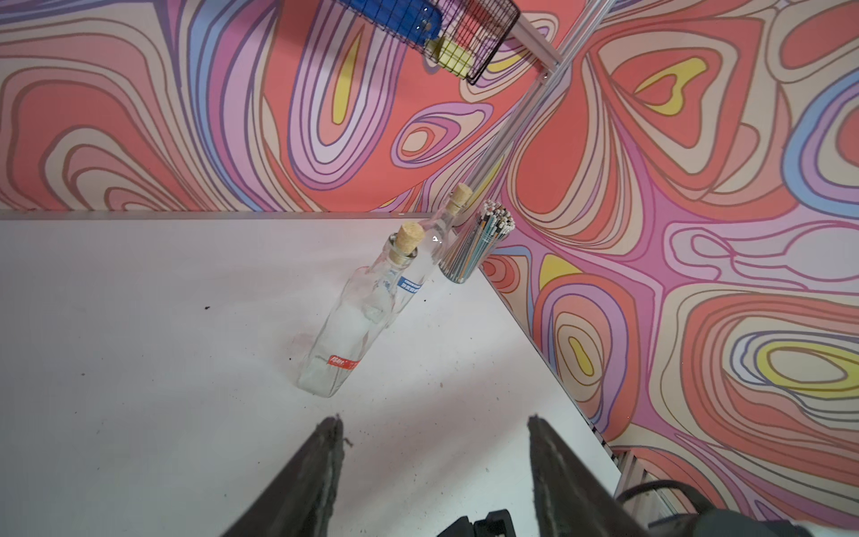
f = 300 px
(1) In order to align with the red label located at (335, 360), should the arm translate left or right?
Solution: left
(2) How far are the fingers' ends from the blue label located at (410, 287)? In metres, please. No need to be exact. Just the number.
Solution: 0.37
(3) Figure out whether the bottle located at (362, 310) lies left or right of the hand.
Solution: left
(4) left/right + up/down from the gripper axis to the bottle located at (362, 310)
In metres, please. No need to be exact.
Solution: left by 0.07; down by 0.09
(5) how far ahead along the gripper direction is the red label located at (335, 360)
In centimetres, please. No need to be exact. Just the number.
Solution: 20
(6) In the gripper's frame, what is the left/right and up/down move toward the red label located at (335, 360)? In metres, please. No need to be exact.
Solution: left by 0.11; down by 0.16
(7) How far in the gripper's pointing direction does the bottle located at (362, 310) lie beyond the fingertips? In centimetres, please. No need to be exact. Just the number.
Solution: 19
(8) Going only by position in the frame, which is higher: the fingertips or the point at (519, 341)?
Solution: the point at (519, 341)
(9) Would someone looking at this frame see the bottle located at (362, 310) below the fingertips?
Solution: no
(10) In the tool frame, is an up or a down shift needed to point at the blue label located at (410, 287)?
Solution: down
